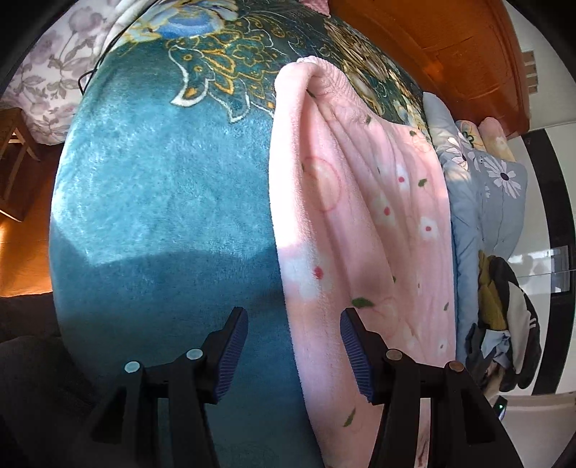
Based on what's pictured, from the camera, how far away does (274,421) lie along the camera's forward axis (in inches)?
5.29

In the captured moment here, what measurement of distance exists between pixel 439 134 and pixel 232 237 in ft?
1.986

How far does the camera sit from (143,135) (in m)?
0.104

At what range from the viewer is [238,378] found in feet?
0.413

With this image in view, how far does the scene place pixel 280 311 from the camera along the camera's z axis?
150 mm

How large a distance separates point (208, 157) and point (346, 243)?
11.4 cm

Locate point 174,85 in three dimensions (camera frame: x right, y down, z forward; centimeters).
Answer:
(-8.8, -12.6, 11.3)

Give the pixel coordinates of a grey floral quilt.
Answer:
(486, 187)

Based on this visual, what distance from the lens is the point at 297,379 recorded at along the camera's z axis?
5.93 inches

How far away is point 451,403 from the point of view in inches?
1.72

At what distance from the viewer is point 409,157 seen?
0.268 meters

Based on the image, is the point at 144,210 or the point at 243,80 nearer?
the point at 144,210

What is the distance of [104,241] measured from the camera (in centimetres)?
9.2

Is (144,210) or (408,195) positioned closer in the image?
(144,210)

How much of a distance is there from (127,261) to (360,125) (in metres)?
0.243

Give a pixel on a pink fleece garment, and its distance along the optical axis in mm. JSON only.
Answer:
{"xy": [364, 223], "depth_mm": 160}

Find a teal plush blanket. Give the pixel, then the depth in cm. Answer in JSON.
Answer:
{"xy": [162, 202], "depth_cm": 11.1}

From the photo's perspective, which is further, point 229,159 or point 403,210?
point 403,210

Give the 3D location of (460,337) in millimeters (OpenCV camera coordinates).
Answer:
(421, 212, 401)

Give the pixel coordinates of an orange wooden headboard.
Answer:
[450,43]

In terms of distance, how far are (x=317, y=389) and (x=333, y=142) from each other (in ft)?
0.610
